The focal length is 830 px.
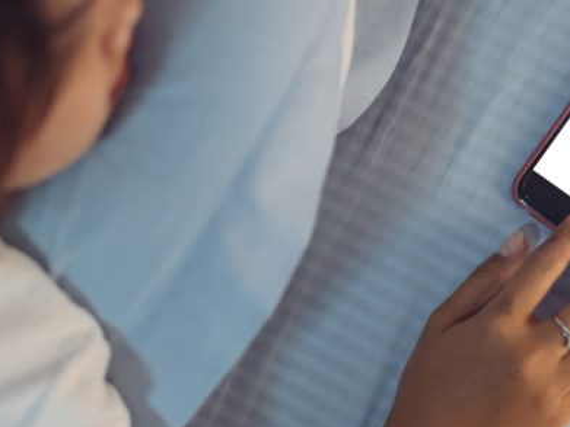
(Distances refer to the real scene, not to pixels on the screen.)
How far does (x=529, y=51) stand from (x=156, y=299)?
1.13 feet

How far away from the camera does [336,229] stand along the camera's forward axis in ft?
2.08

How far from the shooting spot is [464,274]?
62 cm

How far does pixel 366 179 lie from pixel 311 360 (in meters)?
0.14

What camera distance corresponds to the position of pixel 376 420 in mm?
616

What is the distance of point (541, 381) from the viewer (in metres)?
0.57

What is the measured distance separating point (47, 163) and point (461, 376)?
317 mm

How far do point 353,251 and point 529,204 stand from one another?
135 millimetres

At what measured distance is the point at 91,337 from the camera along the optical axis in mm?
497

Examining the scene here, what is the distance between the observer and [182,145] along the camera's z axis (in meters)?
0.48

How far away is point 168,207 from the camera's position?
487 mm

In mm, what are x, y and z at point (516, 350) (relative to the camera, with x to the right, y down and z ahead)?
(162, 95, 579)

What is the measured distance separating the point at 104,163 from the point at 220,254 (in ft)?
0.29

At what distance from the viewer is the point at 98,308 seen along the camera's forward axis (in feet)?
1.68

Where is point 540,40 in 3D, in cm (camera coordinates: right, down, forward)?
(20, -13, 64)

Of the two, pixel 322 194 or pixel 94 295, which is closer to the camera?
pixel 94 295

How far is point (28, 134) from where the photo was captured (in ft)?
1.25

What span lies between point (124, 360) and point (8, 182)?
0.53ft

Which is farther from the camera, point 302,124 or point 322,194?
point 322,194

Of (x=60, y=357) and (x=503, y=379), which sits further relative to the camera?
(x=503, y=379)

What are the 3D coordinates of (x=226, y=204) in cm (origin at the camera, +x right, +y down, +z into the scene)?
(-4, -1, 50)
